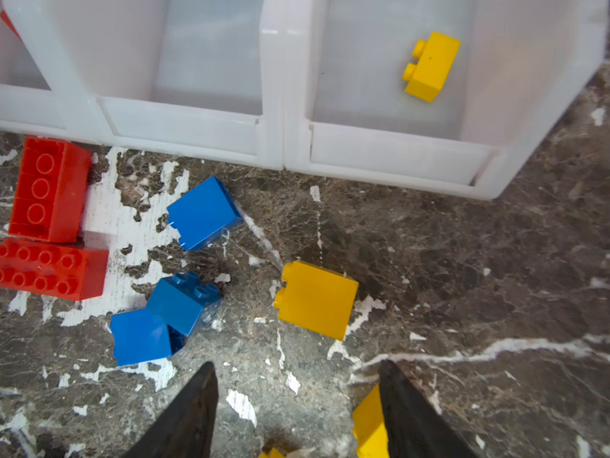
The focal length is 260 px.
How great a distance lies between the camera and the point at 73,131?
155 millimetres

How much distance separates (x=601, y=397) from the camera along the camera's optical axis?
0.539ft

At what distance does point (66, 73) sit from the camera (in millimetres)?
129

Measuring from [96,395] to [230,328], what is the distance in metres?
0.11

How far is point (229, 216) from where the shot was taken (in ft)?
0.55

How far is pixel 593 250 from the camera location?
0.17 m

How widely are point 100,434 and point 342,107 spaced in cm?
27.6

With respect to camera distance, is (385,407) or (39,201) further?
(39,201)

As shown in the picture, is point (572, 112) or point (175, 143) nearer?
point (175, 143)

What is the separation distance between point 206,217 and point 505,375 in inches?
8.44

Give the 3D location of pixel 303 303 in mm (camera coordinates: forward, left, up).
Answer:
(145, 1, -40)

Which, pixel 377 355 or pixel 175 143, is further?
pixel 377 355

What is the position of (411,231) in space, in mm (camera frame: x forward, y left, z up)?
(175, -71, -2)

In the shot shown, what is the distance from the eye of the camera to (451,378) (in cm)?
16.9

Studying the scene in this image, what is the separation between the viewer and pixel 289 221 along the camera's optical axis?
7.10 inches

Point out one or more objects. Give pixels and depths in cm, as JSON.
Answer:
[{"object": "yellow lego", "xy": [368, 428], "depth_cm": 14.6}, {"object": "square yellow brick", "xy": [315, 299], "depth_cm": 14.5}]

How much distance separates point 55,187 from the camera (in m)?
0.17

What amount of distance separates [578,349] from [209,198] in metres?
0.25
